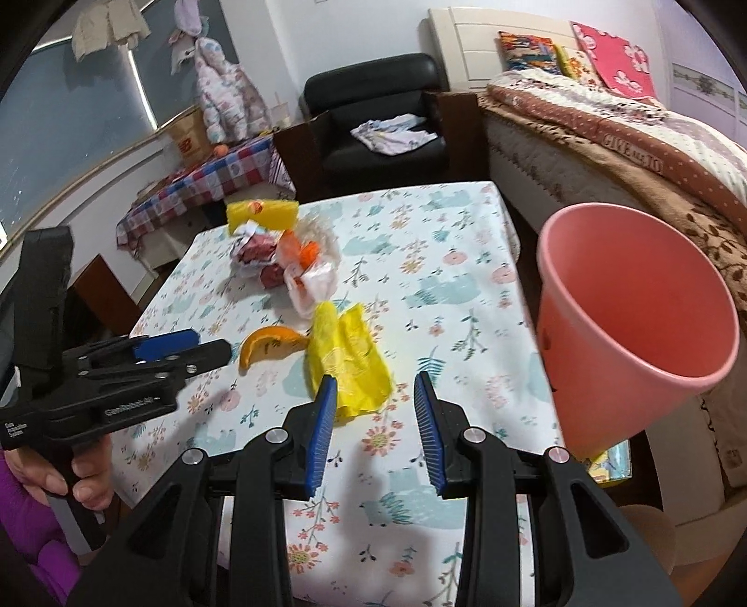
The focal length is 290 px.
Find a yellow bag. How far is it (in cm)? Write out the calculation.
Location: (341, 349)
Opposite edges: (309, 372), (375, 345)
Size in pixels = √((375 - 309)² + (372 - 345)²) = 71 px
Physical size ≈ 5.0 cm
Distance = focal length × physical size / size in pixels = 290 × 5.0 / 71 = 20.4 cm
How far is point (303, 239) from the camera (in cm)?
29.7
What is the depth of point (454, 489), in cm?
6.5
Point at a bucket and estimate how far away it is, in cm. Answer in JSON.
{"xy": [618, 367], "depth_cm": 12.4}
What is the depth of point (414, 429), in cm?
16.6
